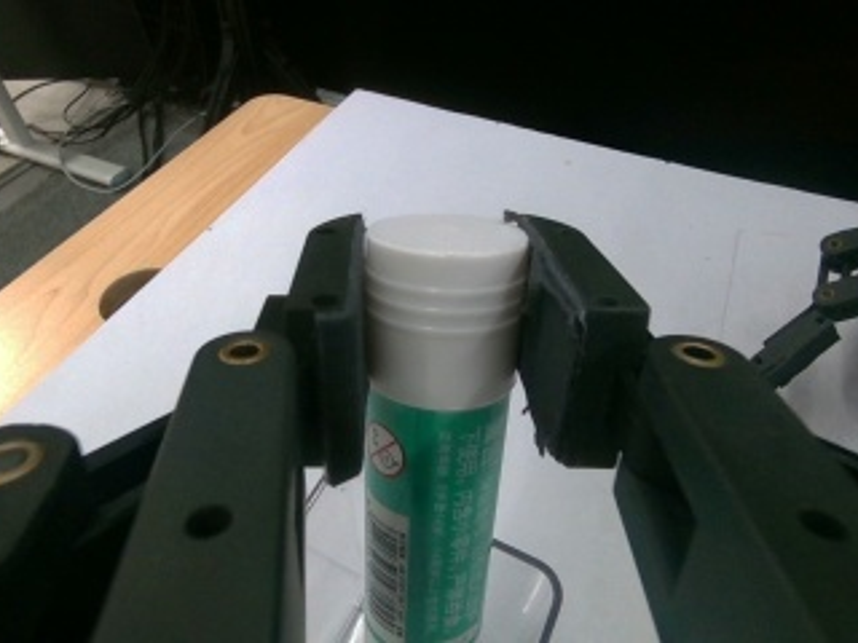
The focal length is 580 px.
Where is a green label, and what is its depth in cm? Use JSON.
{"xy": [433, 451], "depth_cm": 9.6}
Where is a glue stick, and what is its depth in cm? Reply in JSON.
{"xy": [443, 261], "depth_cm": 8.6}
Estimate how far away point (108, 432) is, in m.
0.27
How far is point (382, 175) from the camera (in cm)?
41.0
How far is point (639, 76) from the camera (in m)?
0.69
